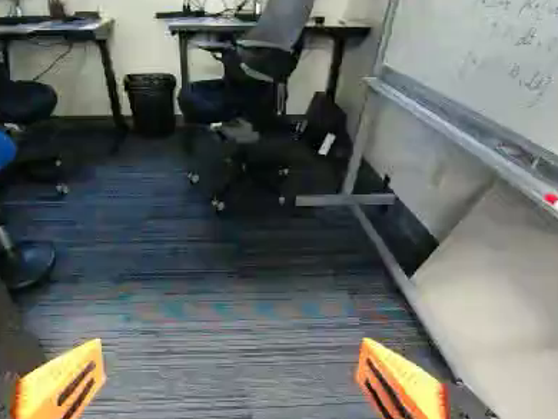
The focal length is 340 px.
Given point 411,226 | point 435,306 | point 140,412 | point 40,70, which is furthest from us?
point 40,70

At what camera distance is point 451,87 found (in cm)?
114.9

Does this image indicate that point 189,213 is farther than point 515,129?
Yes

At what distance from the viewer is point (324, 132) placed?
2584 mm

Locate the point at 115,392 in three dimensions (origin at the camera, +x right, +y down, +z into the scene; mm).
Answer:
(-501, 557, 908)

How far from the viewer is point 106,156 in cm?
234.8

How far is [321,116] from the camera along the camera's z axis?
2.679 meters

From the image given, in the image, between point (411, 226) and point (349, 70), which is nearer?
point (411, 226)

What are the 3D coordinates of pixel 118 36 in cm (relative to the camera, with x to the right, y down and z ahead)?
(-116.9, -123.7, 254.0)

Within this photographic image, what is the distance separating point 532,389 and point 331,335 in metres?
0.559

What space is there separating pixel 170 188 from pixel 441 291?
1.495m

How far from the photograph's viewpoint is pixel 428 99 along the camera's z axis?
125.6cm

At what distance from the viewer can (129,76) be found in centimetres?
257.8

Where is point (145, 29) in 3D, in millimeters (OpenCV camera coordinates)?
(-966, -1271, 2553)

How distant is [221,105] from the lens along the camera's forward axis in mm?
1689

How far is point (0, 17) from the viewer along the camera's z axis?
226.6 centimetres

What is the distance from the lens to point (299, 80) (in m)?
2.937

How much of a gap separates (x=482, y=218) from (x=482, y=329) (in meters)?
0.352

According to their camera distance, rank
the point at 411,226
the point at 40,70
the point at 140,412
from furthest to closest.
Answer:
the point at 40,70
the point at 411,226
the point at 140,412

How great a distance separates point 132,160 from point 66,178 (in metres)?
0.453

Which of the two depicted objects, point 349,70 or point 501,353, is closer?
point 501,353

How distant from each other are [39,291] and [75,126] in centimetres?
203.0

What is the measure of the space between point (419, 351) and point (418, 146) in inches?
39.63
